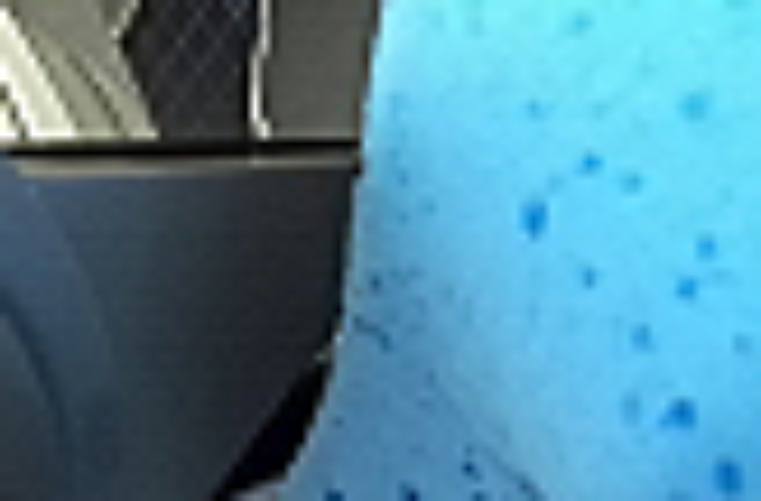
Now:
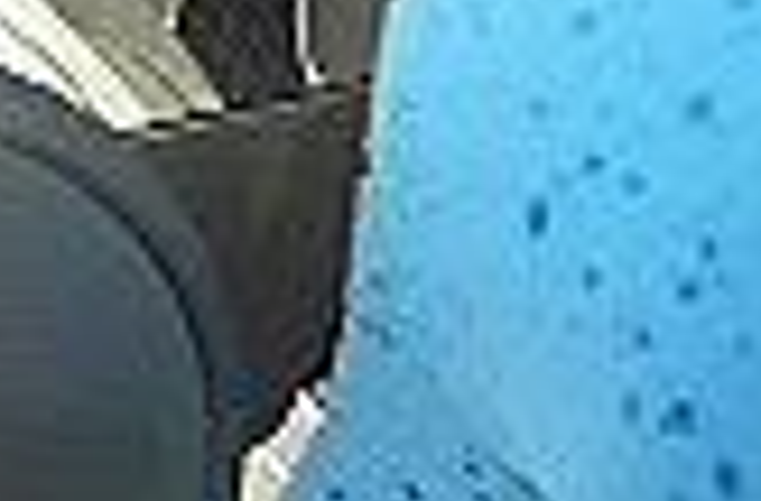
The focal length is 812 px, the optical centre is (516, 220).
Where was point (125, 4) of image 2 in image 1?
[72, 2]
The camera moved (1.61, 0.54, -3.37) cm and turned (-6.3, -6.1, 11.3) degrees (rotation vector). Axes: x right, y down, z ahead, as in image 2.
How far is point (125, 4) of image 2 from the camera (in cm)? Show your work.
Same point in image 1: (72, 2)
Lens distortion: small
Corrected for the turn = (72, 2) rotated by (6.3, 6.1, -11.3) degrees = (126, 0)
Parallax in y = 0 - 4 = -4 px, too small to triangulate
Depth by eye ≈ 95.6 cm
